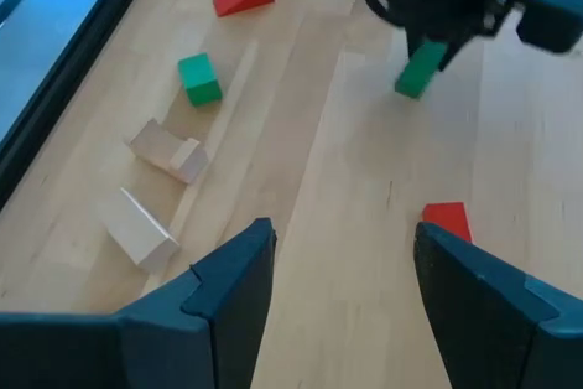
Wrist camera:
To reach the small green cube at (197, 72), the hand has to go left.
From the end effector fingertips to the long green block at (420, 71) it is 28 centimetres.
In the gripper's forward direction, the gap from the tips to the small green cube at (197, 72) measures 29 centimetres.
